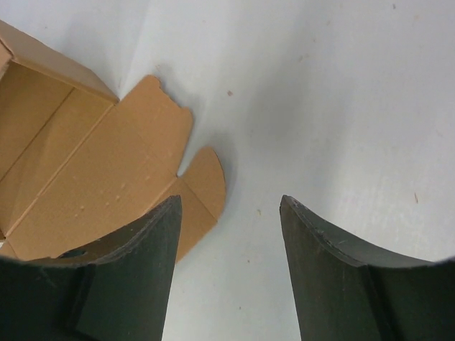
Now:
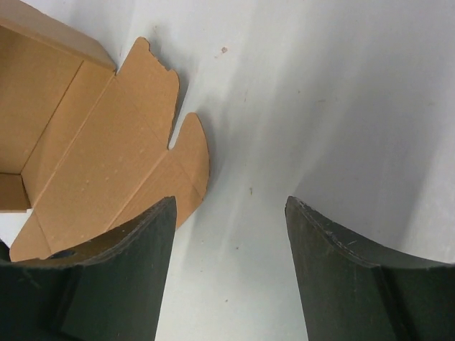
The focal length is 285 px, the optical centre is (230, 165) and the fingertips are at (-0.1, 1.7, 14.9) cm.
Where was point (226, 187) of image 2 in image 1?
[237, 209]
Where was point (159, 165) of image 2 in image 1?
[167, 191]
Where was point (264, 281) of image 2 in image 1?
[273, 287]
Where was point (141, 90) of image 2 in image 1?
[148, 122]
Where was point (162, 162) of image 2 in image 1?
[170, 188]
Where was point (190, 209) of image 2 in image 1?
[204, 229]
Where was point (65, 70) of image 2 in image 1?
[52, 95]
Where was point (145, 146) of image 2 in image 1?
[151, 173]
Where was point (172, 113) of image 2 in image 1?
[184, 145]
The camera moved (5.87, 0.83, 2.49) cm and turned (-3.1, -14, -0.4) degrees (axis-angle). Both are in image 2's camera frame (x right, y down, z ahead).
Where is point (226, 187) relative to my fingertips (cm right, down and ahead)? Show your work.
Same point in image 1: (237, 209)
Lens distortion: small
With the camera's turn undone = (237, 209) rotated by (3.1, 14, 0.4) degrees = (308, 195)
Disparity in x = 308 − 226 = 82 px
Pixels from centre = 308 − 230 = 78 px
Depth = (focal length × move right − pixels from centre × move ahead) / disparity = (285 × 5.87 − 78 × 2.49) / 82 = (1672.95 − 194.22) / 82 = 1478.73 / 82 = 18.0 cm
Right of the camera = (x − centre x) × depth / focal length = (226 − 230) × 18.0 / 285 = -0.3 cm
Down from the camera = (y − centre y) × depth / focal length = (187 − 165) × 18.0 / 285 = 1.4 cm
From the fingertips = (right, down, depth) − fingertips = (-0.3, 1.4, 18.0) − (-0.1, 1.7, 14.9) = (-0.2, -0.3, 3.1) cm
Between the fingers? no
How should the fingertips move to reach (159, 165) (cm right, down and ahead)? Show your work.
Same point in image 1: (167, 191)
Lens distortion: small
With the camera's turn undone = (167, 191) rotated by (3.1, 14, 0.4) degrees = (238, 175)
Disparity in x = 238 − 159 = 79 px
Pixels from centre = 238 − 230 = 8 px
Depth = (focal length × move right − pixels from centre × move ahead) / disparity = (285 × 5.87 − 8 × 2.49) / 79 = (1672.95 − 19.92) / 79 = 1653.03 / 79 = 20.9 cm
Right of the camera = (x − centre x) × depth / focal length = (159 − 230) × 20.9 / 285 = -5.2 cm
Down from the camera = (y − centre y) × depth / focal length = (165 − 165) × 20.9 / 285 = 0.0 cm
From the fingertips = (right, down, depth) − fingertips = (-5.2, 0.0, 20.9) − (-0.1, 1.7, 14.9) = (-5.1, -1.7, 6.0) cm
Between the fingers? no
